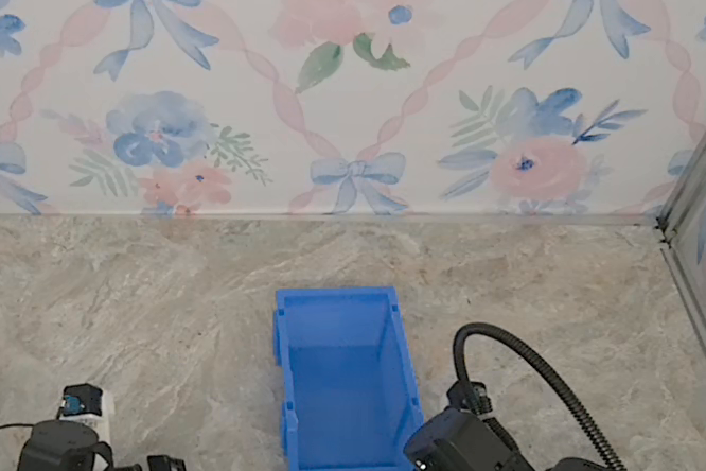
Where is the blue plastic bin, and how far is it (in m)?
(349, 398), 1.047 m
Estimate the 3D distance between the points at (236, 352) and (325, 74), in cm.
39.4
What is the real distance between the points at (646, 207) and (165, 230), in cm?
75.7
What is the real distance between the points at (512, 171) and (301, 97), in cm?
35.2
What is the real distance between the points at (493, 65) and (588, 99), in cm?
16.1
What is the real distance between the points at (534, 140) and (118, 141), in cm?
60.6
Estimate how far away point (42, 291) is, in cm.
114.3
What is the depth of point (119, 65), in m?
1.057
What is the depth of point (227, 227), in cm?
121.6
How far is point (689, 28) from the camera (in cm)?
101.3
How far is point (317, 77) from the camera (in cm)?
107.1
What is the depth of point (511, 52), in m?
1.042
